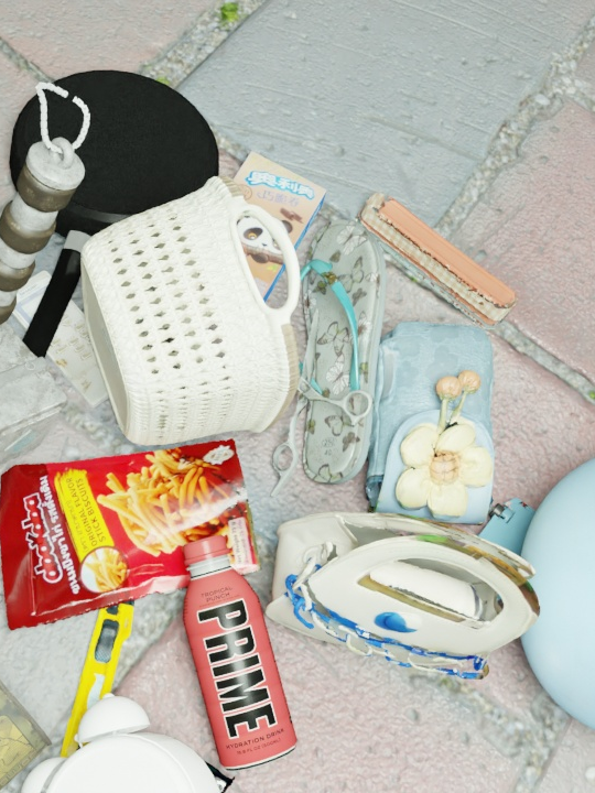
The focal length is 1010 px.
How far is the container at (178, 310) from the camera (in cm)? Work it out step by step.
Opposite edges: (209, 179), (207, 437)
True size parallel to the image plane ≈ 20.9 cm
Size in pixels = sqrt((209 - 207)^2 + (437 - 179)^2) = 258 px
Depth = focal length * true size / size in pixels = 1010 * 20.9 / 258 = 81.8 cm
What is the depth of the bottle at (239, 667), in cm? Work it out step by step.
Opposite edges: (202, 538), (262, 763)
True size parallel to the image plane ≈ 18.4 cm
Size in pixels = sqrt((262 - 202)^2 + (763 - 538)^2) = 233 px
Depth = focal length * true size / size in pixels = 1010 * 18.4 / 233 = 79.8 cm
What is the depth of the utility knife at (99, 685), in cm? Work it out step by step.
Opposite edges: (117, 604), (75, 750)
True size parallel to the image plane ≈ 12.1 cm
Size in pixels = sqrt((117 - 75)^2 + (750 - 604)^2) = 152 px
Depth = focal length * true size / size in pixels = 1010 * 12.1 / 152 = 80.4 cm
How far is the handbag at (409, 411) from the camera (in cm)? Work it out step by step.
Opposite edges: (446, 324), (425, 518)
True size parallel to the image plane ≈ 17.5 cm
Size in pixels = sqrt((446 - 425)^2 + (518 - 324)^2) = 195 px
Depth = focal length * true size / size in pixels = 1010 * 17.5 / 195 = 90.6 cm
